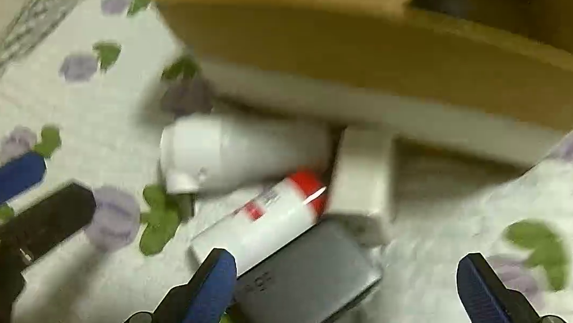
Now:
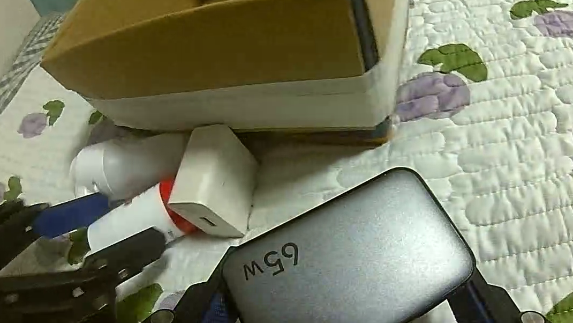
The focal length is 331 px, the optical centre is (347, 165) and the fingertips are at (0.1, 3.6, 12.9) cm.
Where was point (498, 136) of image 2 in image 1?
out of view
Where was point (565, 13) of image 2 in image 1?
out of view
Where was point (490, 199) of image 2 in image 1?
out of view
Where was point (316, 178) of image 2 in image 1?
[467, 199]
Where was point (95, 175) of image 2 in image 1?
[206, 159]
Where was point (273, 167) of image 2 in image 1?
[414, 178]
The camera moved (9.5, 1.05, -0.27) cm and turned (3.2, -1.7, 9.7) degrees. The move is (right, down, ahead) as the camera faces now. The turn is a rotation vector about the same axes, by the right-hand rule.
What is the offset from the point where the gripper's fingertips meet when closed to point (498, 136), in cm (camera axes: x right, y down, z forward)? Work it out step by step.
Same point in image 1: out of view, so can't triangulate
Estimated depth: about 15.7 cm
Right of the camera: about 7.7 cm
Down from the camera: about -1.5 cm
Offset = (right, down, depth) - fingertips = (7.7, -1.5, 15.7) - (0.1, 3.6, 12.9) = (7.6, -5.1, 2.8) cm
Between the fingers? no
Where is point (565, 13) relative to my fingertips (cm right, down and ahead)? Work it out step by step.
Same point in image 1: out of view, so can't triangulate
Estimated depth: about 18.2 cm
Right of the camera: about 15.8 cm
Down from the camera: about -11.0 cm
Offset = (right, down, depth) - fingertips = (15.8, -11.0, 18.2) - (0.1, 3.6, 12.9) = (15.7, -14.6, 5.3) cm
Between the fingers? no
